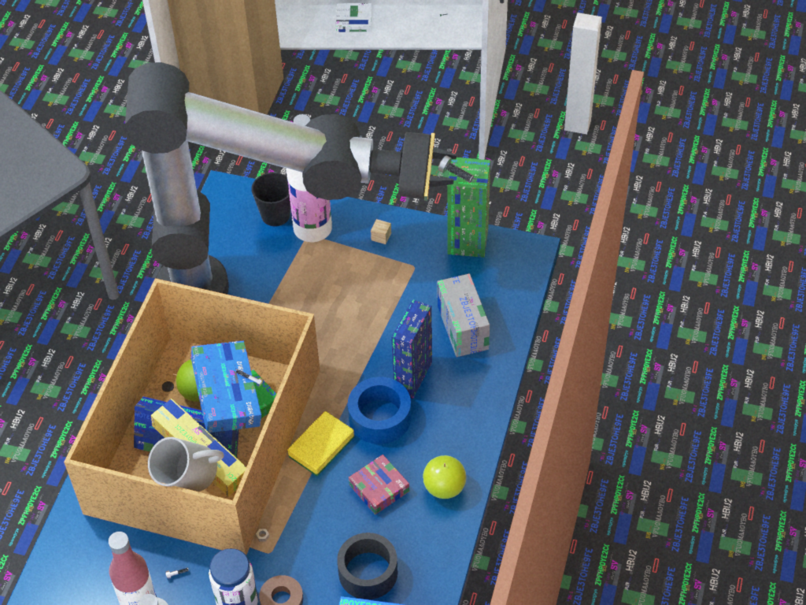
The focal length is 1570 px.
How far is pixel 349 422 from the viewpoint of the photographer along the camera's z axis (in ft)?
9.241

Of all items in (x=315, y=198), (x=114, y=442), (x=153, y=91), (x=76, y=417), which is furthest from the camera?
(x=76, y=417)

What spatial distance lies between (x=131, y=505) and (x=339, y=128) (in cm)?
74.3

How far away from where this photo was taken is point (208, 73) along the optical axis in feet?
13.943

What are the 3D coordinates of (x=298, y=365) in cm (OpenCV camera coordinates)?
(-18.1, 11.0, 272.7)

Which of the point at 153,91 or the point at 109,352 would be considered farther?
the point at 109,352

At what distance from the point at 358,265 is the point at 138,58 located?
5.844 feet

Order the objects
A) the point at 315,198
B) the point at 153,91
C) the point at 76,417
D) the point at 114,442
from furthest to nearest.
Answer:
1. the point at 76,417
2. the point at 315,198
3. the point at 114,442
4. the point at 153,91

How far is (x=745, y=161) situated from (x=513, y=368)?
163.9 centimetres

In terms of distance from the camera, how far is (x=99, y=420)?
2.674m

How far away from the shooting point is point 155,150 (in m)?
2.619

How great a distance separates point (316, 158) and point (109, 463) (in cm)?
64.8

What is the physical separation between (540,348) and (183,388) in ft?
4.317

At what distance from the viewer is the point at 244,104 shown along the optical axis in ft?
14.135

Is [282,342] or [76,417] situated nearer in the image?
[282,342]

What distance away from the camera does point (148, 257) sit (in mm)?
4098

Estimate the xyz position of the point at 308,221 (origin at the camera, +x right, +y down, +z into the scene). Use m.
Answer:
(-0.182, -0.156, 3.027)

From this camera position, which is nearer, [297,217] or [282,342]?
[282,342]

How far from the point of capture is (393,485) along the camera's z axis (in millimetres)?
2702

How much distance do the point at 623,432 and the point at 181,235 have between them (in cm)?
138.5

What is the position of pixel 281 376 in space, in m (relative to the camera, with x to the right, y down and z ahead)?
(-0.223, 0.136, 2.877)

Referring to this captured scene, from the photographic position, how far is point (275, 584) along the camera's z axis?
2.602 meters

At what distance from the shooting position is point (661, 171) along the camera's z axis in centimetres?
424.4
